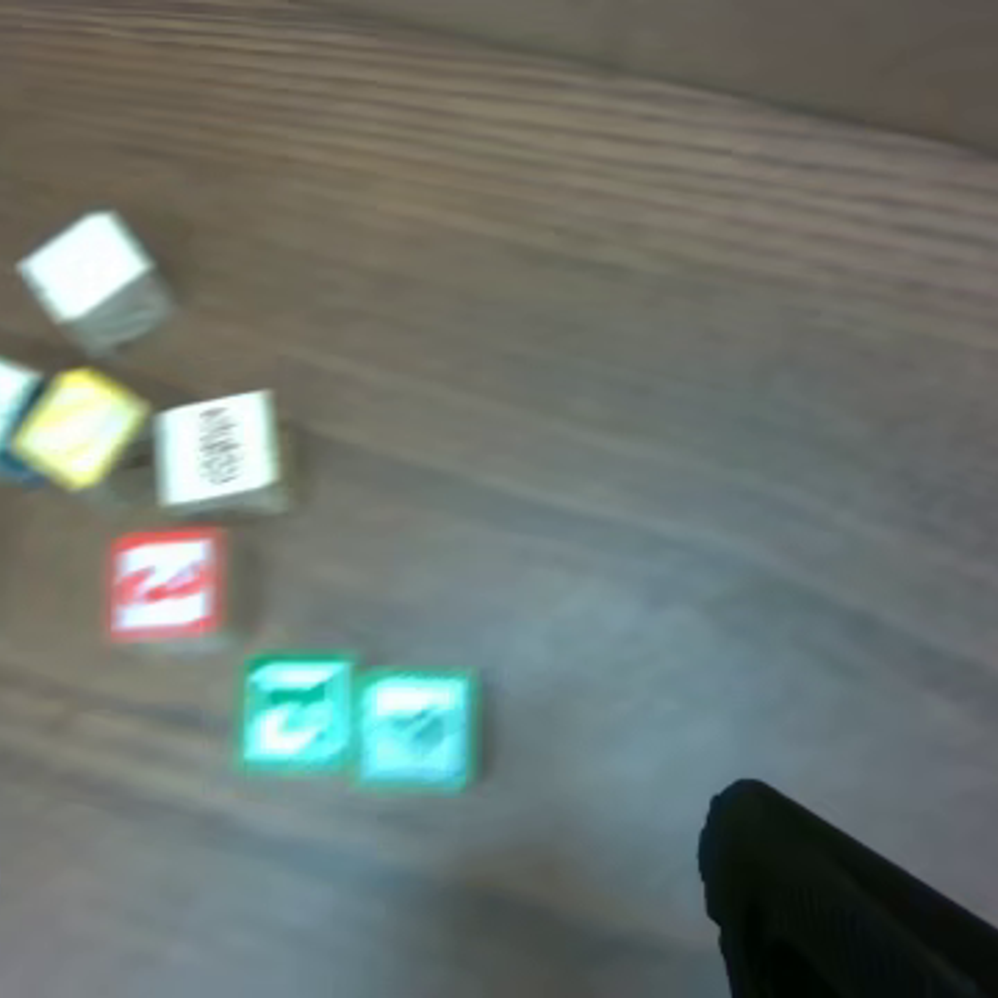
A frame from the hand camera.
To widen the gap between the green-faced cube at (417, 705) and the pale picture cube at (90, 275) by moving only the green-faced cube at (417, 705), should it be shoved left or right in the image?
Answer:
right
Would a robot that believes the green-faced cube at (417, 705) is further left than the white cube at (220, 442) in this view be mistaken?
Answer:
yes
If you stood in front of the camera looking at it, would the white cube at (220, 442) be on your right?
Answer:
yes
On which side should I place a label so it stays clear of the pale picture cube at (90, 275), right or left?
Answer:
right
